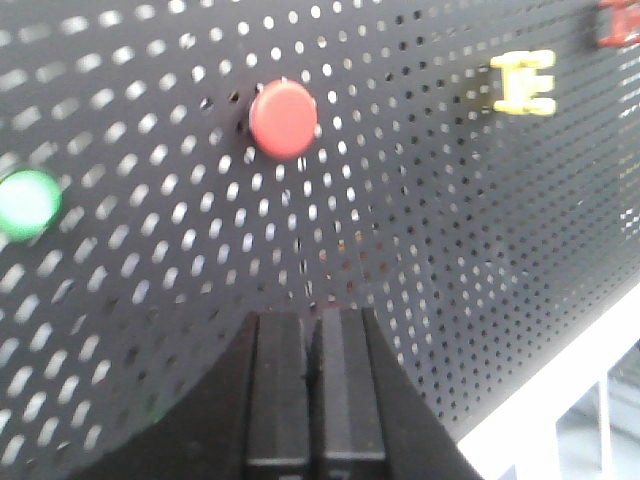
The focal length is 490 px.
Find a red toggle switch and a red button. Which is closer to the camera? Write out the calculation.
Red toggle switch: at (625, 15), depth ≈ 43.8 cm
Red button: at (283, 117), depth ≈ 25.1 cm
Depths: 25.1 < 43.8
Closer: red button
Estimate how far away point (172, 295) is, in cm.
26.3
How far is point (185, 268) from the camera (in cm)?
26.4
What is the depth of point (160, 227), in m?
0.252
